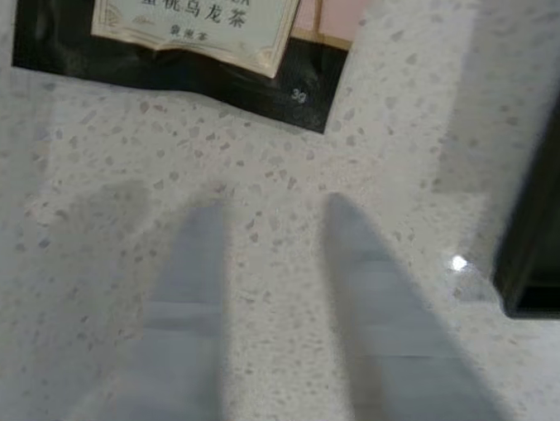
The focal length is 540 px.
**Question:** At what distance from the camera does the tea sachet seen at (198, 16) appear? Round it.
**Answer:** about 6 in

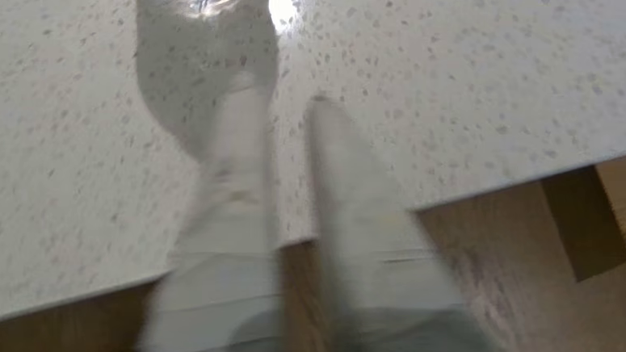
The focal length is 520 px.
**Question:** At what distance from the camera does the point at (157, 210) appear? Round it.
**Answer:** about 9 in

